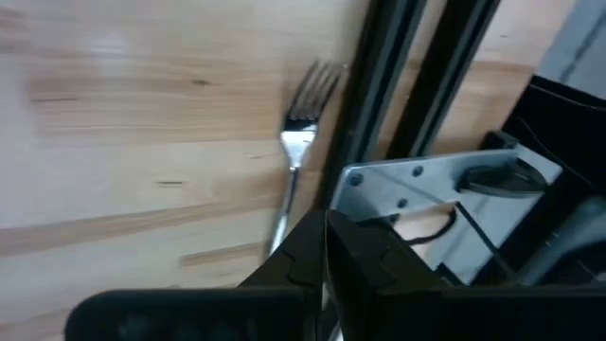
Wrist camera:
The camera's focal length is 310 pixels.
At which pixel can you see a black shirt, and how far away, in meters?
Black shirt not visible
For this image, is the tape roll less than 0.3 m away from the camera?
Tape roll not found
How far off is the silver fork from whoever took this picture (meters)? Digits only.
0.211
Could you estimate how far the surface at (389, 176) is from the camera (meters)? Digits only.
0.223
